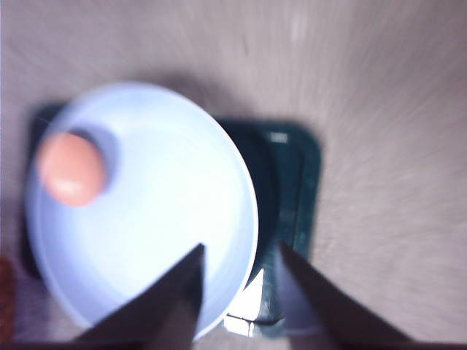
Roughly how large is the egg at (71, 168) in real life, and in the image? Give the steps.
Physical size ≈ 5.7 cm
Opposite edges: (71, 133), (71, 205)
Apparent size = 205 - 133 = 72 px
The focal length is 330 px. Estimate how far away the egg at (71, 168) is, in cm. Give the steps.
Distance from the camera = focal length × physical size / apparent size = 330 × 5.7 / 72 = 26.1 cm
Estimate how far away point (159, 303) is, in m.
0.08
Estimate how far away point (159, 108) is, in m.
0.26
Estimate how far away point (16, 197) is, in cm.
32.8
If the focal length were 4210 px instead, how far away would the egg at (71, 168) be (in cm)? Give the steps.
Distance from the camera = focal length × physical size / apparent size = 4210 × 5.7 / 72 = 333.3 cm
